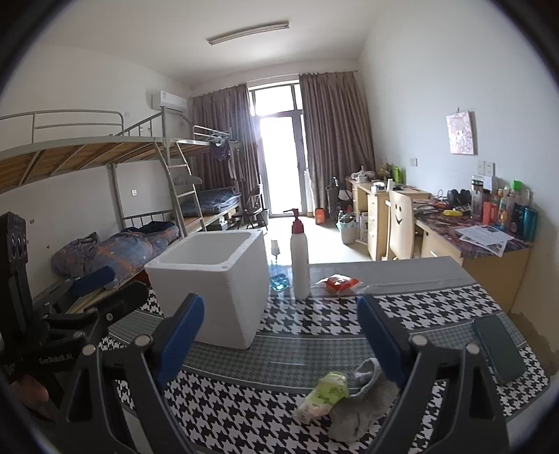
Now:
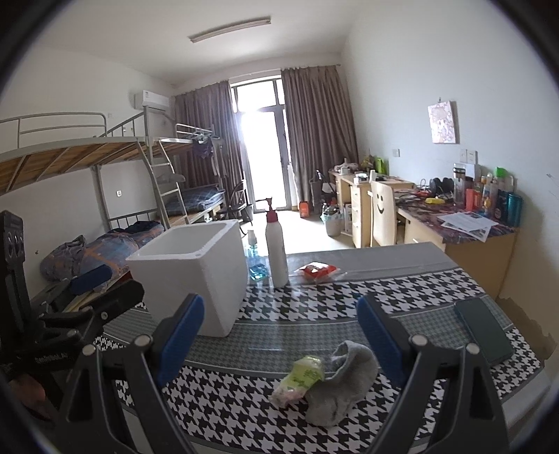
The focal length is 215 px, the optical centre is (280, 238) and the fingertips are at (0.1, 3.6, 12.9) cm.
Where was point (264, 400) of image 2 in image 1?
[286, 415]
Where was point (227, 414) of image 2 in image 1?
[247, 429]
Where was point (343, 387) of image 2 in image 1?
[366, 403]
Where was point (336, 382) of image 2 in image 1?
[359, 399]
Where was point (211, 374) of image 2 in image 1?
[232, 387]
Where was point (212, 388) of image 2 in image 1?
[232, 401]
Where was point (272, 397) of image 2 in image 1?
[296, 413]
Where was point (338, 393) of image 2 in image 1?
[360, 409]
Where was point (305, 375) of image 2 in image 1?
[330, 392]
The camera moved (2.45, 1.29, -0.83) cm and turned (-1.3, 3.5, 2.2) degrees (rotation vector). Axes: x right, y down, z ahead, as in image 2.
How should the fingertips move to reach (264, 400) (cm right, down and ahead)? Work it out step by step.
In image 1: (286, 415)
Lens distortion: too large to triangulate
Depth by eye: about 22.1 cm
Right of the camera: about -2.0 cm
Down from the camera: about 21.2 cm
Offset = (right, down, depth) - fingertips = (-2.0, 21.2, 22.1) - (0.1, 3.6, 12.9) = (-2.1, 17.6, 9.2) cm
Would closing now pinch that exact spot? no
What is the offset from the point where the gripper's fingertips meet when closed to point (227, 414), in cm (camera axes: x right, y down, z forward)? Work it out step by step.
In image 1: (247, 429)
Lens distortion: too large to triangulate
Depth by eye: about 19.9 cm
Right of the camera: about -6.8 cm
Down from the camera: about 22.7 cm
Offset = (right, down, depth) - fingertips = (-6.8, 22.7, 19.9) - (0.1, 3.6, 12.9) = (-6.9, 19.1, 7.0) cm
Would closing now pinch that exact spot? no
